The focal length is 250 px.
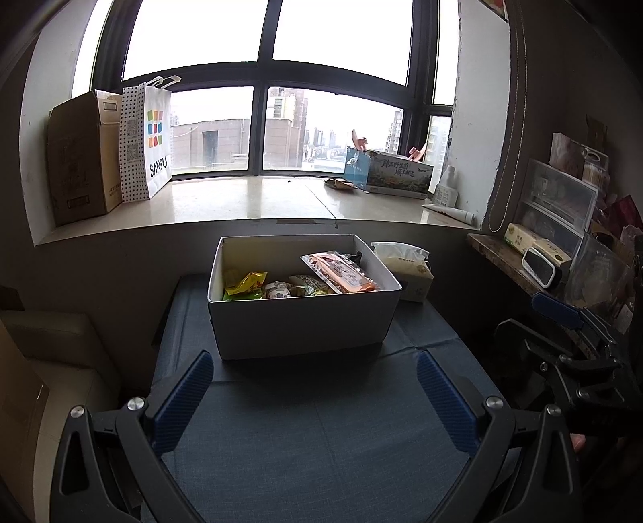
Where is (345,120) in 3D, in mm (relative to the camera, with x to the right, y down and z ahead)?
(130, -723, 960)

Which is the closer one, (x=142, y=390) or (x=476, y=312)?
(x=142, y=390)

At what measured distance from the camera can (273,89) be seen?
80.6cm

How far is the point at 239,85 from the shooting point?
0.751 m

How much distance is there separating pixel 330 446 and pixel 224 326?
8.59 inches

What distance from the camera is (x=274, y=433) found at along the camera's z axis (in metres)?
0.275

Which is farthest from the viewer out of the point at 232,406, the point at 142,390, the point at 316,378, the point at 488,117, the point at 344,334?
the point at 142,390

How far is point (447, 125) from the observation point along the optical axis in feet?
2.738

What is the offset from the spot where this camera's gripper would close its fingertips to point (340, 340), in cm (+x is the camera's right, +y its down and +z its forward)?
(3.9, 6.6, 27.1)

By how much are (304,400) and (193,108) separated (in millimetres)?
1108

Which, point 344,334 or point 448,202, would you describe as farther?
point 448,202

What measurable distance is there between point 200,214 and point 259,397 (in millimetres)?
442

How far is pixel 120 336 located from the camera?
0.592 m

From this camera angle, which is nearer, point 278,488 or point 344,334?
point 278,488

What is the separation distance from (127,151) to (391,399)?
946 mm

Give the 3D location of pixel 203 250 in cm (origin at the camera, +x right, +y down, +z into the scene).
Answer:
(-26.5, -6.6, 53.6)

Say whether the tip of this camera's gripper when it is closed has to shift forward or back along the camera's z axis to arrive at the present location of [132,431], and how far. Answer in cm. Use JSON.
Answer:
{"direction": "back", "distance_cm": 8.2}

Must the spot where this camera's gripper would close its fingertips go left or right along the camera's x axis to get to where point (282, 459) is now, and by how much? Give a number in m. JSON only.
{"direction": "left", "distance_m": 0.043}

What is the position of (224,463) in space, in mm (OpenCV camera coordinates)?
(-114, 227, 226)

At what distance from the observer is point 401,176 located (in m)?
0.876

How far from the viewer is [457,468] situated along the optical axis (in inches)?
8.94

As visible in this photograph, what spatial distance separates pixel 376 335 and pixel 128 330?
0.709 meters

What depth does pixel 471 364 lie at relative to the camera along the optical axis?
39.6 cm

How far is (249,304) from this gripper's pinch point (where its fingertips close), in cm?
20.6

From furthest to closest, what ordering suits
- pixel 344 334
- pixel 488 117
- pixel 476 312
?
pixel 476 312
pixel 488 117
pixel 344 334

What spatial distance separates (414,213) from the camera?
737 mm

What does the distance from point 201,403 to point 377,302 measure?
0.305 meters
